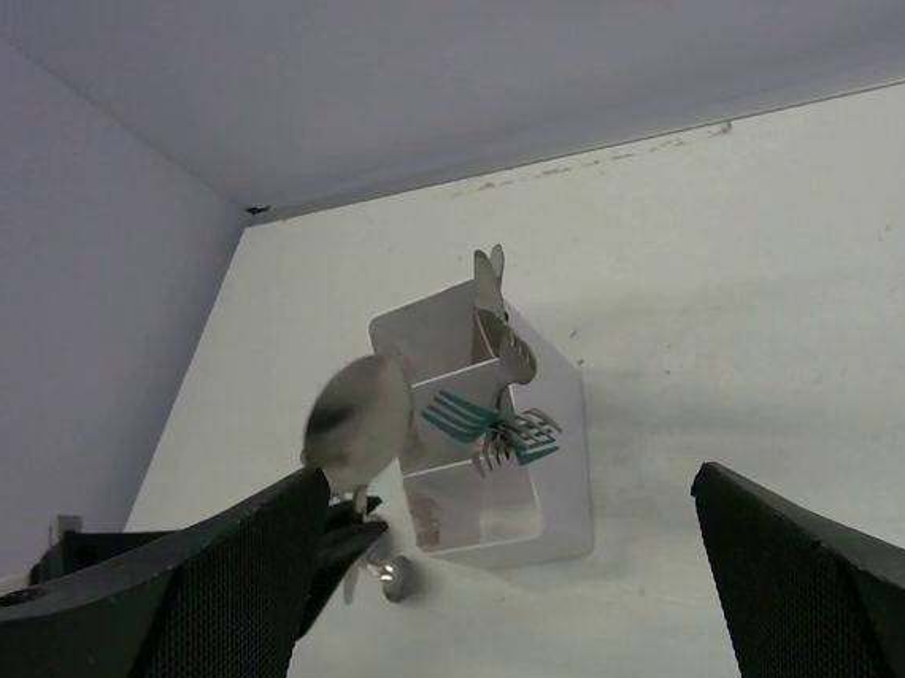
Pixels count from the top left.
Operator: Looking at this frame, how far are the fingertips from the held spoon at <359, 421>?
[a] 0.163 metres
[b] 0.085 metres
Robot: [b]
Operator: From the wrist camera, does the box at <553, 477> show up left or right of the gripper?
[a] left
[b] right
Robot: [b]
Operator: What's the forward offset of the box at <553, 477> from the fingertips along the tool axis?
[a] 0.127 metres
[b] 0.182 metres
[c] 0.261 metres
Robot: [a]
